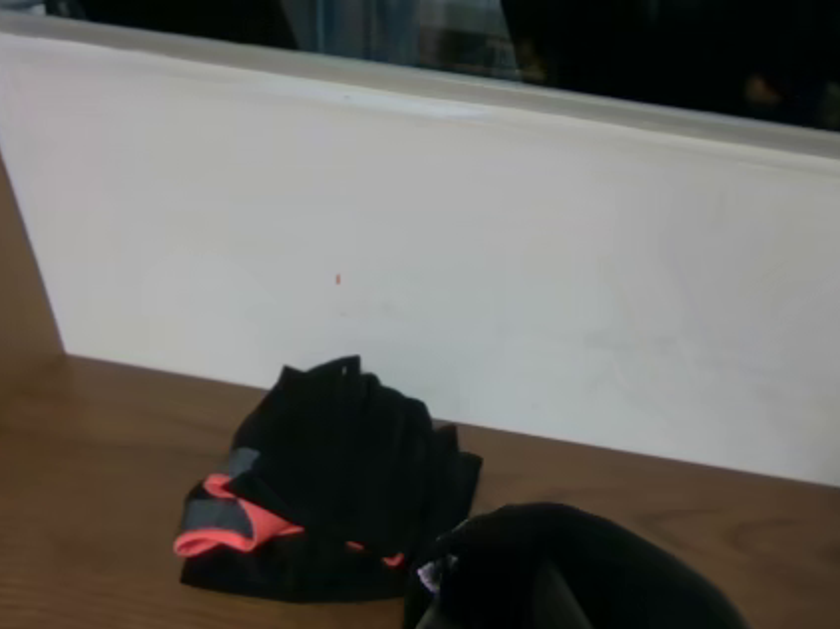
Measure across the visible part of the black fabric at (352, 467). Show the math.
True size: about 20.7 cm
Endpoints: (302, 600), (384, 386)
Size in pixels = sqrt((384 - 302)^2 + (600 - 386)^2) = 229 px
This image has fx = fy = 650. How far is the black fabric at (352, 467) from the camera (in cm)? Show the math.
Depth = focal length * true size / size in pixels = 650 * 20.7 / 229 = 58.8 cm
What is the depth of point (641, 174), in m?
0.585
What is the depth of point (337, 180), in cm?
62.7
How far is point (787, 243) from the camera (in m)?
0.602
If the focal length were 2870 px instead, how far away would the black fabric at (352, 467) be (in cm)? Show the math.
Depth = focal length * true size / size in pixels = 2870 * 20.7 / 229 = 259.4 cm
